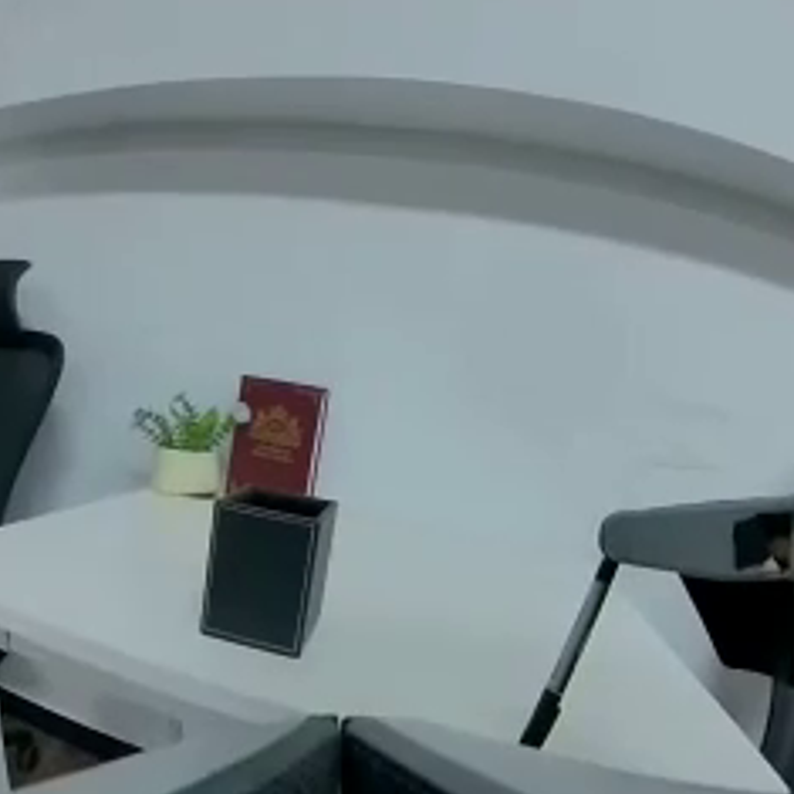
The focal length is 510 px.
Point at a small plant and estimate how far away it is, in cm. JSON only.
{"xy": [177, 427], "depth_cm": 89.9}
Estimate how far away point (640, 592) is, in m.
0.845
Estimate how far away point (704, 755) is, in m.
0.322
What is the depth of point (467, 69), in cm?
66.5
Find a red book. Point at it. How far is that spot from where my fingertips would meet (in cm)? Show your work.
Where the fingertips would meet: pixel (377, 707), depth ~ 11.0 cm
Red book: pixel (275, 434), depth ~ 87.5 cm
Ahead = object depth - fingertip depth = 87.5 - 11.0 = 76.5 cm
Right of the fingertips ~ -12.4 cm
Down from the fingertips ~ -12.2 cm
Distance = sqrt(ahead**2 + right**2 + down**2) = sqrt(76.5**2 + (-12.4)**2 + (-12.2)**2) = 78.5 cm
